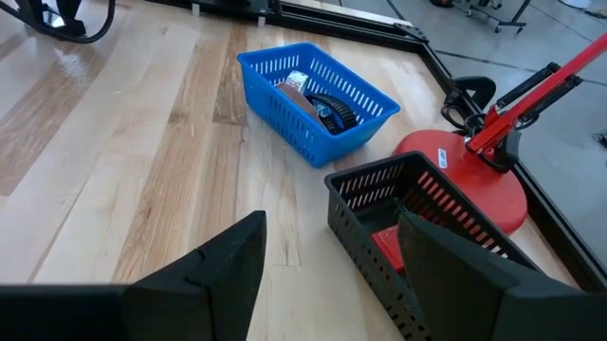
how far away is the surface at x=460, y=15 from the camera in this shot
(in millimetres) 4191
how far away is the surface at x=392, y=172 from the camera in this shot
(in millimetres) 284
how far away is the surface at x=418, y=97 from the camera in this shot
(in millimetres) 484
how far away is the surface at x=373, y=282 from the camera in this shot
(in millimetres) 232
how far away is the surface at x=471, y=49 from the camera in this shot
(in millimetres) 3322
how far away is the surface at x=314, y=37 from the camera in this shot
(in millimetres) 556
